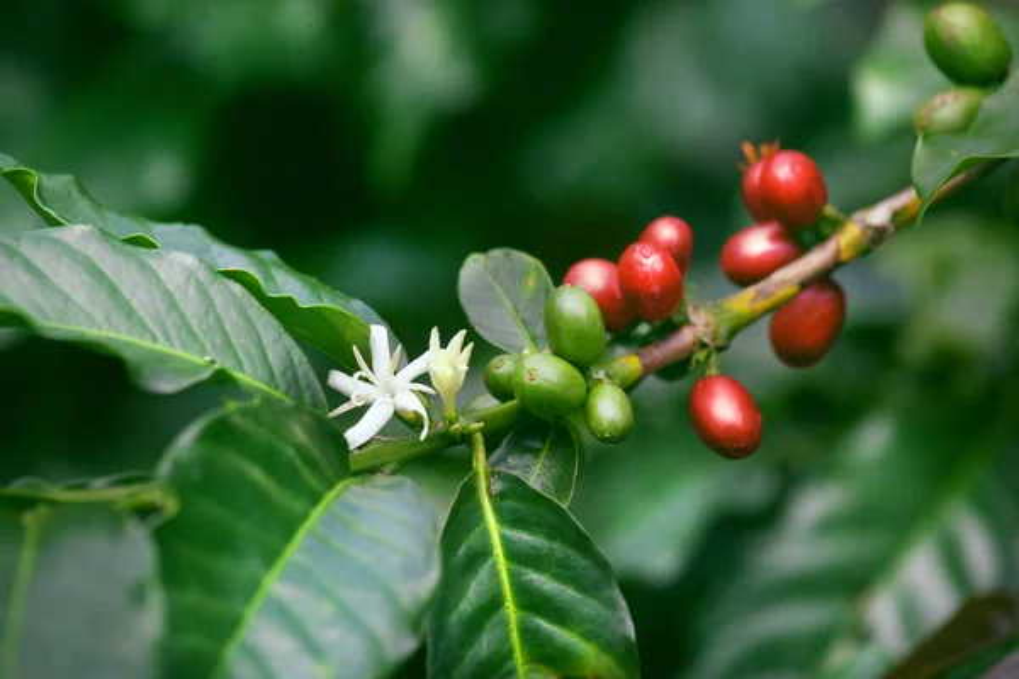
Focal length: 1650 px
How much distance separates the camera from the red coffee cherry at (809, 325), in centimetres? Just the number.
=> 30.8
